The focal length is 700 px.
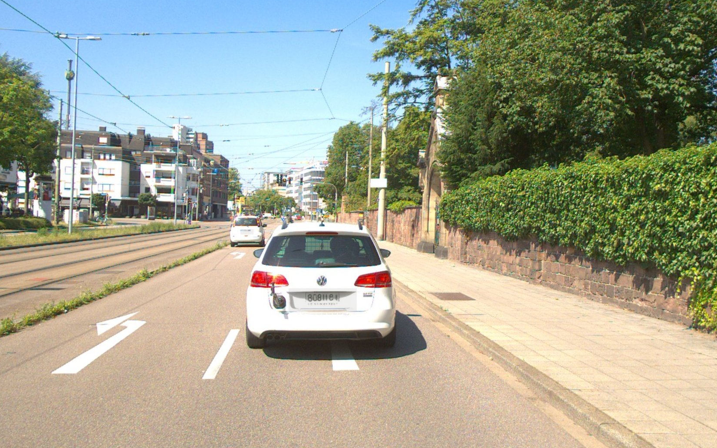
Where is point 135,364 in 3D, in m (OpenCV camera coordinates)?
(-2.28, 1.37, 7.21)

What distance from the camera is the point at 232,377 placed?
6802 mm

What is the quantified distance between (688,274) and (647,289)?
55.3 inches

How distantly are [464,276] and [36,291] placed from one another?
956cm

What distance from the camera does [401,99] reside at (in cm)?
3101

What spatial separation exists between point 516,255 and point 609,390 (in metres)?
11.6

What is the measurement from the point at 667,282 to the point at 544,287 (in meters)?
4.33

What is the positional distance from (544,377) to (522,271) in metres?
10.2

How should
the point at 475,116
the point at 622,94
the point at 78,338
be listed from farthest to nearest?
the point at 475,116
the point at 622,94
the point at 78,338

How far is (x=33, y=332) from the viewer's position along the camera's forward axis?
31.1 feet

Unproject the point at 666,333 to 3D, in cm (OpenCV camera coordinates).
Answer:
(386, 131, 874)

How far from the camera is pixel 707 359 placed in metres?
7.16

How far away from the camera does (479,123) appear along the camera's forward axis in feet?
71.6

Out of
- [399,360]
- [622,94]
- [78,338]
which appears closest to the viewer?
[399,360]

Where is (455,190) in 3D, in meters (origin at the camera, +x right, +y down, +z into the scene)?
(3.15, -1.02, 22.54)

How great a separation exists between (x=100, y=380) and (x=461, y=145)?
57.1ft

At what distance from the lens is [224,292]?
14.0m

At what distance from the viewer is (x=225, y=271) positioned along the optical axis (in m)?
19.3

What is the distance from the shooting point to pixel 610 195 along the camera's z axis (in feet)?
37.4

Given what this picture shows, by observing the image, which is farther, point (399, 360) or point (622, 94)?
point (622, 94)

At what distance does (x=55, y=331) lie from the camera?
9.36 meters

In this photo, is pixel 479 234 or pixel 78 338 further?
pixel 479 234

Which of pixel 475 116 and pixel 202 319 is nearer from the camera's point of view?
pixel 202 319
